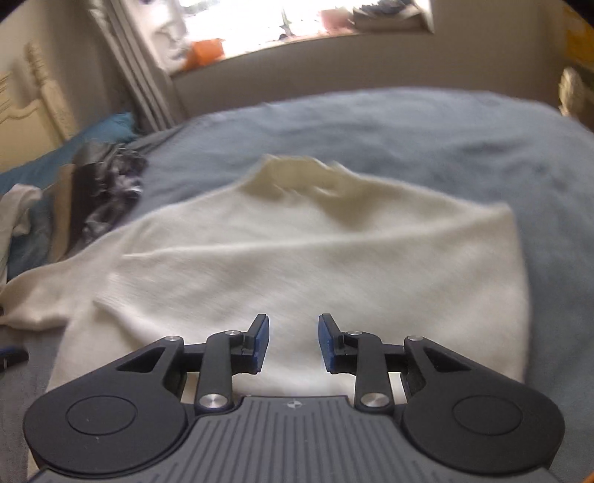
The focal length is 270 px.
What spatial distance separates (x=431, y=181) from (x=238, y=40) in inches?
79.18

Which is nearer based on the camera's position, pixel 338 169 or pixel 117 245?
pixel 338 169

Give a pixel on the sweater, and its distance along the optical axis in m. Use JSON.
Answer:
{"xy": [315, 259], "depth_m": 0.248}

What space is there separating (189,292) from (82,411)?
218 mm

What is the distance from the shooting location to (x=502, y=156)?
0.30 meters

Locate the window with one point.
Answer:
[297, 22]

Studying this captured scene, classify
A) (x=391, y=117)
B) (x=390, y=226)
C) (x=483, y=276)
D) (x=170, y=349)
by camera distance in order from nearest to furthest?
(x=170, y=349)
(x=483, y=276)
(x=390, y=226)
(x=391, y=117)

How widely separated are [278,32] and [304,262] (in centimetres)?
204.6

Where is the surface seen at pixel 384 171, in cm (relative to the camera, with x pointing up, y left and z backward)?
(10.9, -11.6, -33.3)

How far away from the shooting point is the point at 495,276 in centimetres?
18.3

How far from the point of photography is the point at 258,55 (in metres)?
1.14

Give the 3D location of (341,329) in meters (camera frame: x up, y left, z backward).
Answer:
(-0.054, -0.034, -0.196)

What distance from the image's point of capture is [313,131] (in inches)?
18.31

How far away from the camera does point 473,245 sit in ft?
0.68

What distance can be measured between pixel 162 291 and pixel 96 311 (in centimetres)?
10.2

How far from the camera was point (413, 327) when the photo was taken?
0.595 feet

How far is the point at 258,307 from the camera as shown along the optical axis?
227 mm

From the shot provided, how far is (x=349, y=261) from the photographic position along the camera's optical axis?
0.24 m

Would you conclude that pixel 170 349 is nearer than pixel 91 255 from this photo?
Yes
